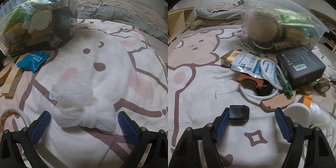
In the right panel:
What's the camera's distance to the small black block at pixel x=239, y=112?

~104 mm

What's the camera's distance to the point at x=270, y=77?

~152 mm

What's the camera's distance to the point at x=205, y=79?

~156 mm

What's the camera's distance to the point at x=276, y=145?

~90 mm

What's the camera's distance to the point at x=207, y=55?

~215 mm

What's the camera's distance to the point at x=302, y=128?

~60 mm

